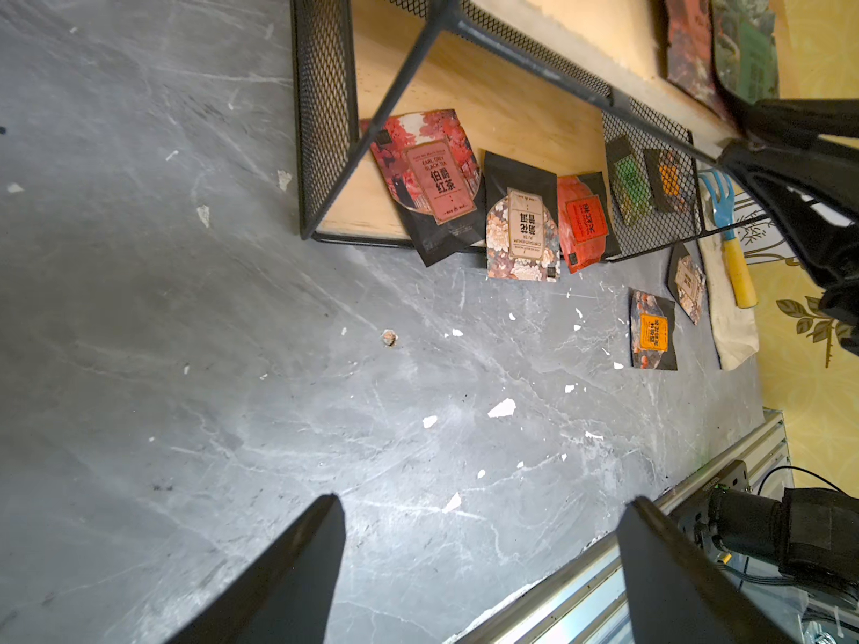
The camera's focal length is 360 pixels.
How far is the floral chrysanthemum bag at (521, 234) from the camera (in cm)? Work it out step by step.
Physical span ≈ 8.8 cm
Endpoints: (520, 162), (523, 279)
Apparent span = sqrt((523 - 520)^2 + (279 - 162)^2) = 117 px
Depth = focal length * physical span / apparent span = 360 * 8.8 / 117 = 27.1 cm
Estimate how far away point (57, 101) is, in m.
0.154
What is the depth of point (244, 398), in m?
0.180
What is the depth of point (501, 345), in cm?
28.2
